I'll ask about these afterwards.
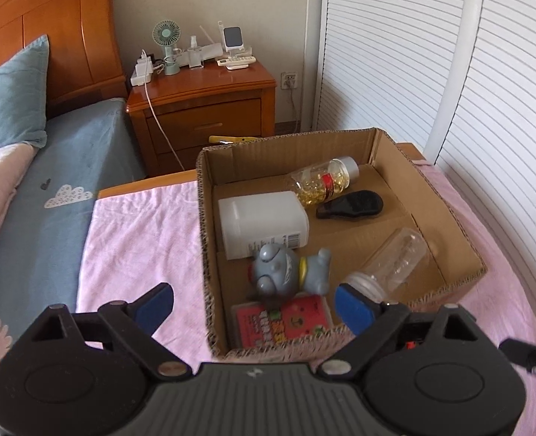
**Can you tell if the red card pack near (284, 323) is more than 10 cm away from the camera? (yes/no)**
yes

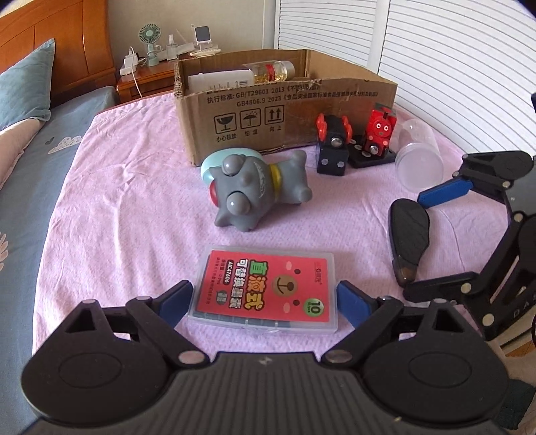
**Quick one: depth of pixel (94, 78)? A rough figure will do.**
73 cm

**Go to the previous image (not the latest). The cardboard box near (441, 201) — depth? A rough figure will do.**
26 cm

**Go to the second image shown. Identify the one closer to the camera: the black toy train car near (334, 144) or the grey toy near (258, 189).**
the grey toy

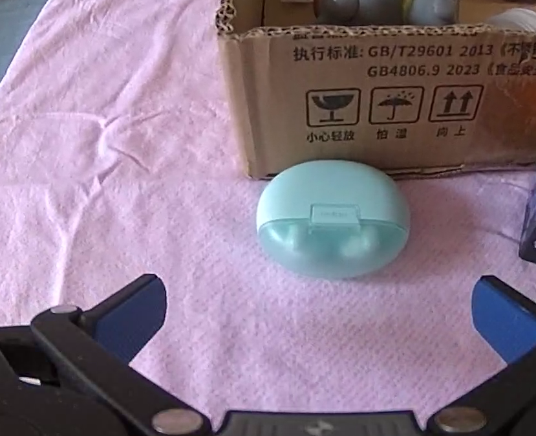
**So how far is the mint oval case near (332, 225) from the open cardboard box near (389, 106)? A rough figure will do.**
5 cm

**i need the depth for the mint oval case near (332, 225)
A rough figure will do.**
17 cm

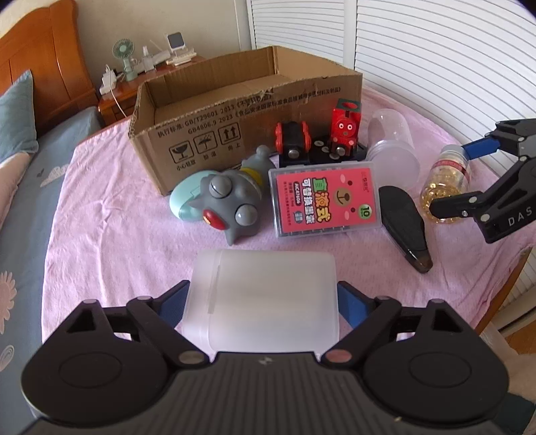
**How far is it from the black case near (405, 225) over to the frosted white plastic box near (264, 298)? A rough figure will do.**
13 cm

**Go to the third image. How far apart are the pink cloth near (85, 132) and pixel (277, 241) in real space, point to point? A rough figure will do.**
13 cm

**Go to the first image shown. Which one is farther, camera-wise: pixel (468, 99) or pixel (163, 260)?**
pixel (468, 99)

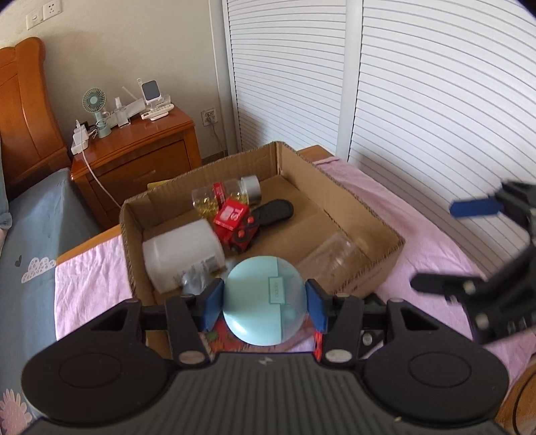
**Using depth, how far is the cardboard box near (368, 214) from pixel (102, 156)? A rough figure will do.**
80 cm

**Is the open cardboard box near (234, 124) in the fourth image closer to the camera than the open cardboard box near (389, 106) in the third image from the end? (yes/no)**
no

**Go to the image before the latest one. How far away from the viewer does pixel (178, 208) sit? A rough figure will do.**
21 cm

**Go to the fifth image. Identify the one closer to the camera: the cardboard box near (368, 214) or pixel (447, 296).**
pixel (447, 296)

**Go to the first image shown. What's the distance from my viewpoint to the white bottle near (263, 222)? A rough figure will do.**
26 cm

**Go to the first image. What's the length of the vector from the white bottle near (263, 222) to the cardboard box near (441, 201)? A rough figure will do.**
19 cm

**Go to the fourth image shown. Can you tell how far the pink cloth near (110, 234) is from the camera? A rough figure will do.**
22 cm

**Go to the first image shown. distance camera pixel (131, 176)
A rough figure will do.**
77 cm

